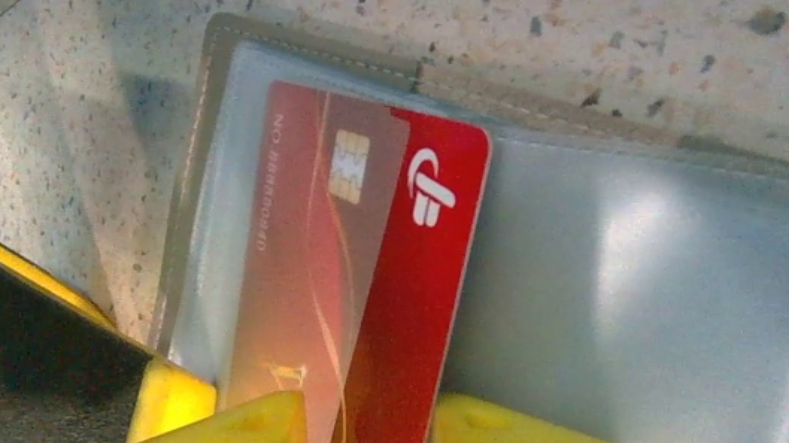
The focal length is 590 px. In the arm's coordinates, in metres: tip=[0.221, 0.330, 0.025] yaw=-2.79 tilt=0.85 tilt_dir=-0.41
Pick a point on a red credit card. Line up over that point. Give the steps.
Red credit card: at (378, 273)
Going straight down, the gripper lands at: (371, 418)
Offset right in the image ≈ 0.002 m
Offset up in the image ≈ 0.024 m
Image right, in the arm's axes = (cos(yaw), sin(yaw)) = (cos(-2.79), sin(-2.79)) = (-0.939, -0.344)
Image up, in the arm's axes = (-sin(yaw), cos(yaw)) = (0.344, -0.939)
Move = offset right × image right + offset up × image up = 0.002 × (-0.939, -0.344) + 0.024 × (0.344, -0.939) = (0.006, -0.023) m
Goal = tip + move = (0.221, 0.330) + (0.006, -0.023) = (0.227, 0.307) m
Length of the move = √(0.006² + (-0.023)²) = 0.024 m
Already lined up (within 0.02 m)? 0.024 ≥ 0.02, so no
